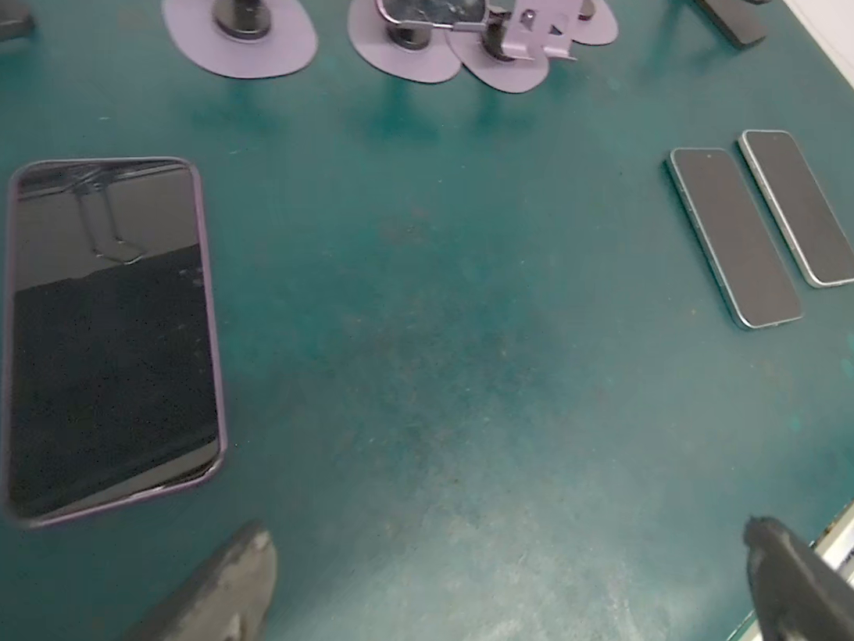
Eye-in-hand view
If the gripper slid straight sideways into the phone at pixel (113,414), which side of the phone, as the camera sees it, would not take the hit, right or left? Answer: Left
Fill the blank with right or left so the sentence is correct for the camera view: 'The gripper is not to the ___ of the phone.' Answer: Left
